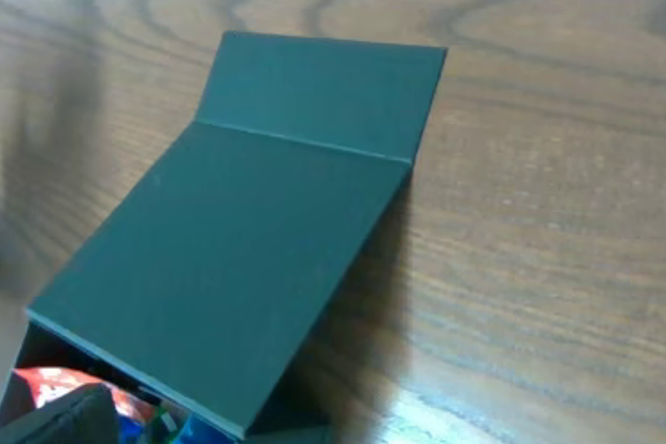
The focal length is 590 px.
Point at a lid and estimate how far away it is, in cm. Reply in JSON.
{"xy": [189, 295], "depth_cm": 34.7}
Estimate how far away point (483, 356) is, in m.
0.32
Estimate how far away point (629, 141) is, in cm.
30.9
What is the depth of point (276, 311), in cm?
32.3
